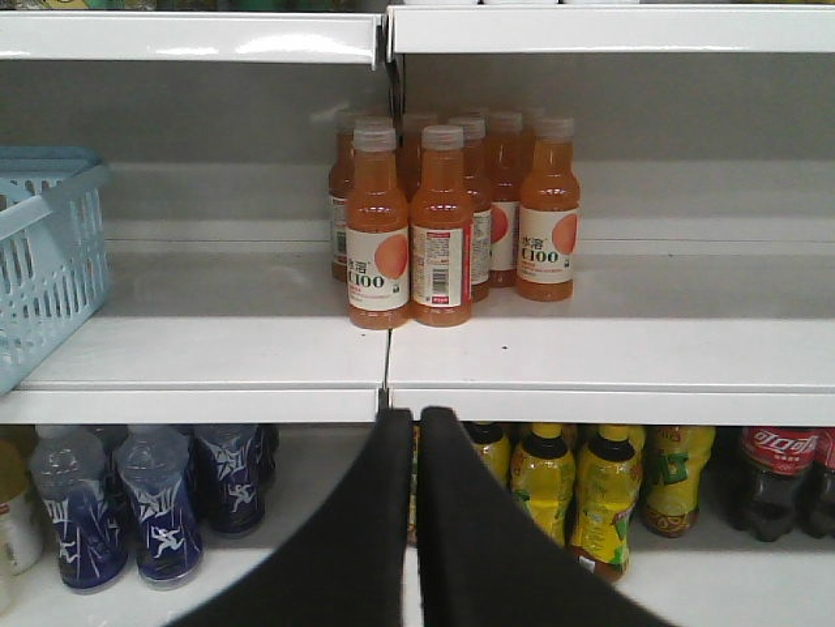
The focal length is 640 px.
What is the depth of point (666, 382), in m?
0.564
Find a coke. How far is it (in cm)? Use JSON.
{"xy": [778, 456], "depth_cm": 73.9}
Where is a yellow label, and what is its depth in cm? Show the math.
Location: (607, 483)
Opposite edges: (579, 502), (630, 510)
Apparent size = √((630 - 579)² + (510 - 502)²) = 52 px
True size ≈ 5.2 cm
Depth = focal length · true size / apparent size = 640 · 5.2 / 52 = 64.0 cm
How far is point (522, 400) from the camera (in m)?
0.557
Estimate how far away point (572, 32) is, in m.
0.438
